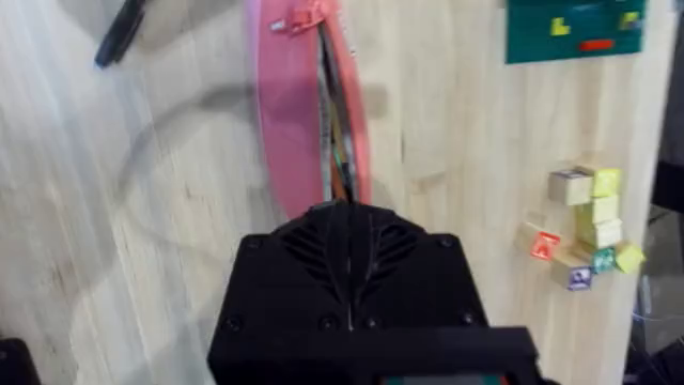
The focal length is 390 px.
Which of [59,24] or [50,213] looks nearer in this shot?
[59,24]

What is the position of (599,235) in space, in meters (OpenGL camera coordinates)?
(0.284, -0.055, -0.439)

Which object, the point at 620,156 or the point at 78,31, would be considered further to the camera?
the point at 620,156

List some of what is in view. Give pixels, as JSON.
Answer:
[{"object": "slit", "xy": [336, 139]}]

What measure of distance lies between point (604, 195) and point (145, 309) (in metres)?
0.494

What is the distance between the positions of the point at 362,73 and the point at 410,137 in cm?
8.0

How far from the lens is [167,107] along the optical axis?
1.120 feet

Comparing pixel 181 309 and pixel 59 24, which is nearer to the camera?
pixel 59 24

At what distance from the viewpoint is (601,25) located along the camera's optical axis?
402 millimetres

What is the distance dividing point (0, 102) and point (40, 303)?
18.3 centimetres

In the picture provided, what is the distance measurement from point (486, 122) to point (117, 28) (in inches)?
13.68

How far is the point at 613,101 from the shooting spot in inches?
17.03

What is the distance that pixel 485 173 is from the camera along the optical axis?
42.3 cm

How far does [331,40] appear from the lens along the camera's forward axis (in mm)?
258

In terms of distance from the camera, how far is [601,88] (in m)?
0.425

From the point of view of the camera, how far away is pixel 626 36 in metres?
0.412

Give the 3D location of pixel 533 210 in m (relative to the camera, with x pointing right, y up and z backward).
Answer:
(0.214, -0.027, -0.448)

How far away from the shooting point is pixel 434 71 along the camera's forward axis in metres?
0.382
